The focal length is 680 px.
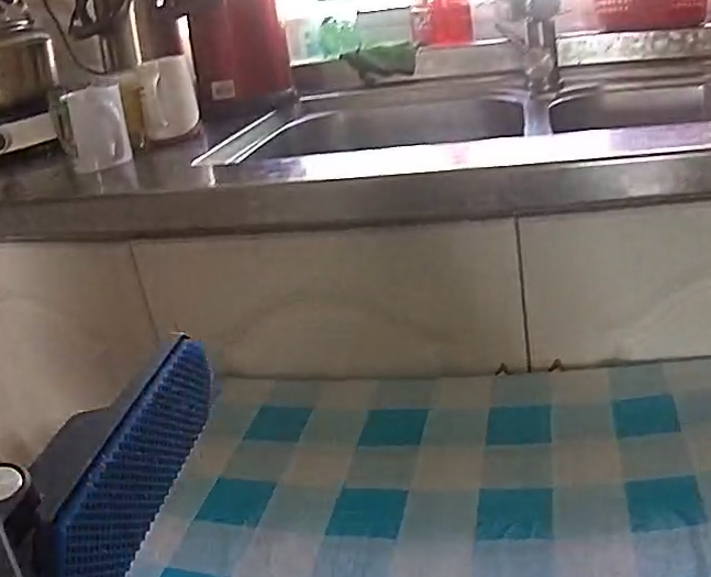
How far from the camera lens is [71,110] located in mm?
758

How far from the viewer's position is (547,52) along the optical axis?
868 mm

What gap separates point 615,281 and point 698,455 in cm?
18.5

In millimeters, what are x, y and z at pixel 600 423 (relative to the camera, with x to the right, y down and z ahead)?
(205, 123, 553)

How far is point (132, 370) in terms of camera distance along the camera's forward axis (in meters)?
0.79

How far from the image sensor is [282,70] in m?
1.00

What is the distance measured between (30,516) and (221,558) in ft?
1.45

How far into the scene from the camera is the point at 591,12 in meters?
0.97

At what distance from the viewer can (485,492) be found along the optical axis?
0.51 meters

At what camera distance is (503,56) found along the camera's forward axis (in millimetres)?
1025

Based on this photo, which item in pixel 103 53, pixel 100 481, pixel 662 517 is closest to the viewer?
pixel 100 481

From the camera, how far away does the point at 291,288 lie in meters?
0.68

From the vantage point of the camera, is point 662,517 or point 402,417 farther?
point 402,417

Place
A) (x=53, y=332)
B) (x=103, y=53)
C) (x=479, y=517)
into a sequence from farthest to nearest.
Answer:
(x=103, y=53)
(x=53, y=332)
(x=479, y=517)

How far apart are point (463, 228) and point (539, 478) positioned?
233 millimetres

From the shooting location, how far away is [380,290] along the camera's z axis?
653mm

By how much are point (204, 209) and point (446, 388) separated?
0.29 m

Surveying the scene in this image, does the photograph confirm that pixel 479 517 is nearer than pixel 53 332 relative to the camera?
Yes

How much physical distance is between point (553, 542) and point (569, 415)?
153 mm

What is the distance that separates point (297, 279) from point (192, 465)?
209mm

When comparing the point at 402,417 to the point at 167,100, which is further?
the point at 167,100

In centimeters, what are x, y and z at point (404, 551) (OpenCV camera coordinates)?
(2.9, 19.1, 46.6)

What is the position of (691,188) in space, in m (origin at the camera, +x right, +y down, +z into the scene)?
(0.281, -0.078, 0.515)
